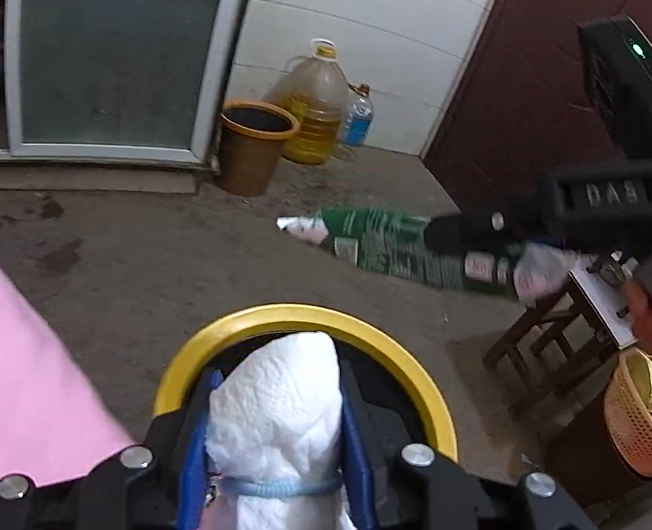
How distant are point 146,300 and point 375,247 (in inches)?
34.28

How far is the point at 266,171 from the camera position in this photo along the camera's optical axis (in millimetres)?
1348

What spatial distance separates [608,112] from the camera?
0.625ft

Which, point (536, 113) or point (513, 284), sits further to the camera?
point (536, 113)

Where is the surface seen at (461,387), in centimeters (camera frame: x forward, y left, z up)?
(109.1, -38.7, -33.7)

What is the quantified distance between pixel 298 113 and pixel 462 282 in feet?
4.948

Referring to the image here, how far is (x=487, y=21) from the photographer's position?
1614 mm

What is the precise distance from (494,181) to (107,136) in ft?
4.944

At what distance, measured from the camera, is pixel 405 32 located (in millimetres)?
1630

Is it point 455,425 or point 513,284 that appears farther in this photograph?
point 455,425

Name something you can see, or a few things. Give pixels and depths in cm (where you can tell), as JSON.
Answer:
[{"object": "white paper wad", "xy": [282, 508], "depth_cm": 8.2}, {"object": "yellow-rimmed black trash bin", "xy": [424, 398], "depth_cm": 39.2}, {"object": "orange basket", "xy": [645, 424]}, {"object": "wooden stool", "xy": [551, 330], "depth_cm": 123.0}, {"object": "brown bucket", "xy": [254, 140], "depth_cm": 122.7}]

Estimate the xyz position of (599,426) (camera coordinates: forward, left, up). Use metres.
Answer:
(0.830, -0.710, -0.394)

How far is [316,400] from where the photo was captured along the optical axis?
0.296ft

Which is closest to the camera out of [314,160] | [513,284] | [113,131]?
[513,284]

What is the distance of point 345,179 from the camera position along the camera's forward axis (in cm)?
171.1

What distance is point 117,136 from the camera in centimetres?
106.5

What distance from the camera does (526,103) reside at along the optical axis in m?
1.488

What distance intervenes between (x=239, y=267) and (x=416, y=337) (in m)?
0.547
